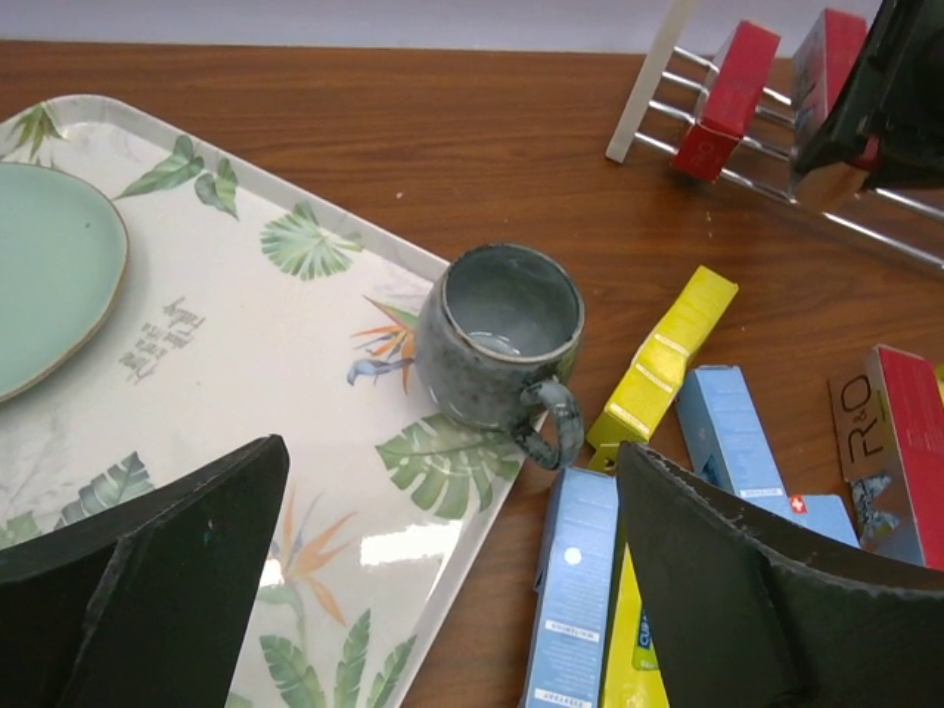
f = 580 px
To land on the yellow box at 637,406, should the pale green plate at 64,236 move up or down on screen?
Down.
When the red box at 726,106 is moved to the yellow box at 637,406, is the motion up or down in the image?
Down.
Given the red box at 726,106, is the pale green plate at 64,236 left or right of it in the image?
Left.
